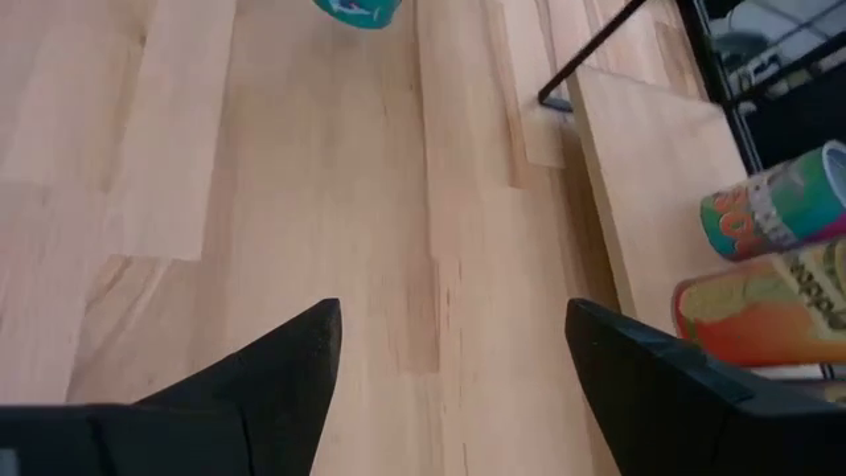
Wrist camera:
Prompt: is the pale wooden board seen at (160, 192) left of the jaws
Yes or no?
Response: Yes.

Prompt: how much further does the gripper need to advance to be level with the pale wooden board seen at (160, 192)
Reply in plain English.
Response: 134 millimetres from the fingertips.

